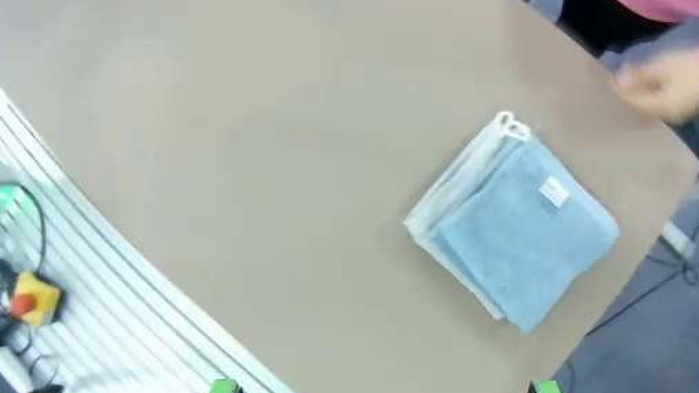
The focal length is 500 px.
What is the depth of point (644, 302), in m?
1.479
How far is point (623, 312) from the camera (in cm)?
148.1
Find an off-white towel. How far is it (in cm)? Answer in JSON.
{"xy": [448, 199], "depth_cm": 58.8}
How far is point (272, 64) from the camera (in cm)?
62.2
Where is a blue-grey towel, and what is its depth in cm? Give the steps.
Position in the image: (524, 233)
Opposite edges: (451, 164), (571, 282)
Apparent size = √((571 − 451)² + (282 − 164)²) = 168 px
Physical size ≈ 20.4 cm
Distance = focal length × physical size / apparent size = 500 × 20.4 / 168 = 60.7 cm
